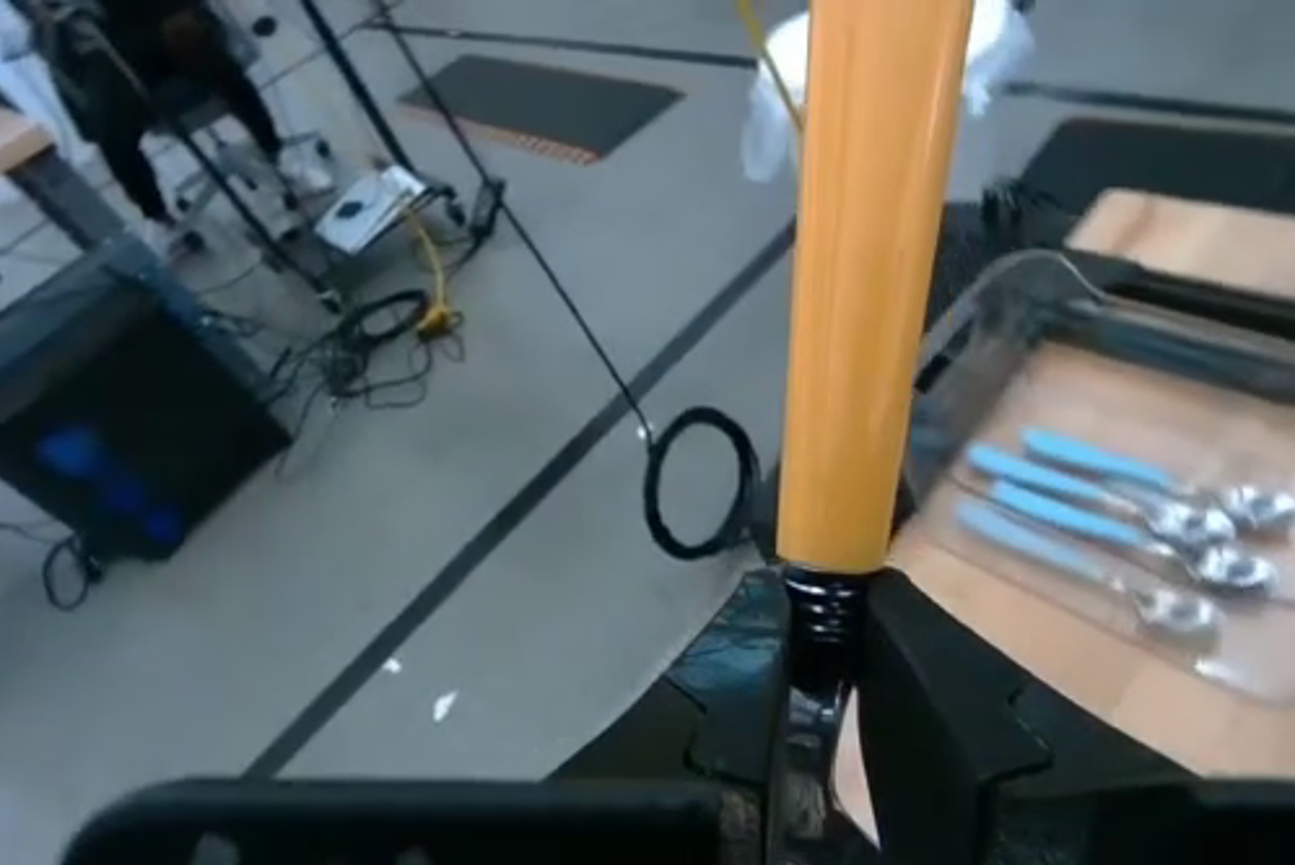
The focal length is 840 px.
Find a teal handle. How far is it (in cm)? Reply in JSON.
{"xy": [979, 518], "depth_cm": 51.9}
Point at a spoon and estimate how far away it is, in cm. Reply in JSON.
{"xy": [1176, 614], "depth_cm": 44.8}
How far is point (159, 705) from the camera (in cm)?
181.1
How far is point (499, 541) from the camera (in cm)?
185.5
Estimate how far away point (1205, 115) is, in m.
2.13
